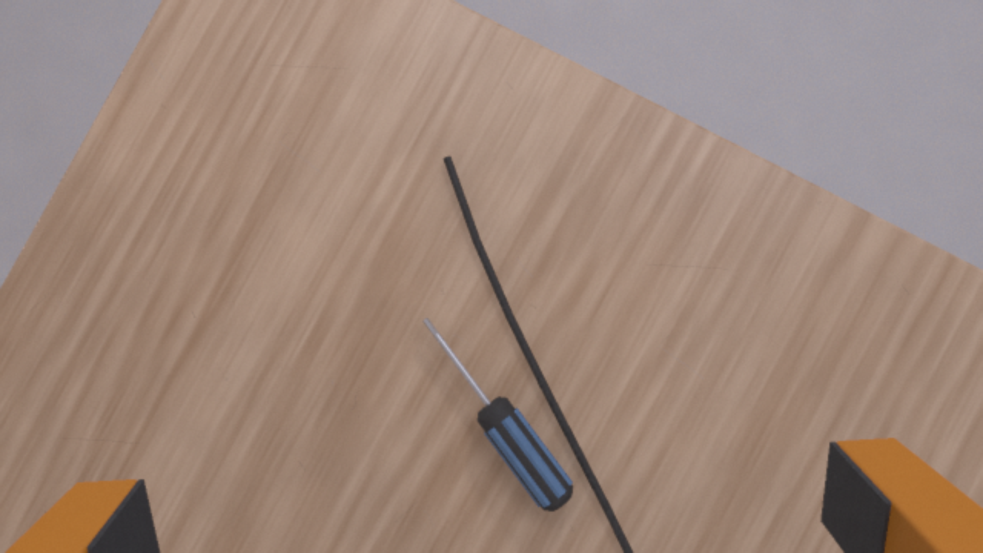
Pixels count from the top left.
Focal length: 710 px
Compute the depth of the screwdriver in camera coordinates. Use centimeters. No need to be exact.
about 35 cm
I'm aiming for the screwdriver: left or right from here?
right
In which lateral direction, left or right, does pixel (934, 314) sit relative to the gripper?
right
how far left-right is pixel (670, 450) relative to the hand
Use centimeters. No need to be exact.
10 cm to the right
how much do we shift the wrist sideways to center the fingers on pixel (89, 403)
Use centimeters. No need to be exact.
21 cm to the left
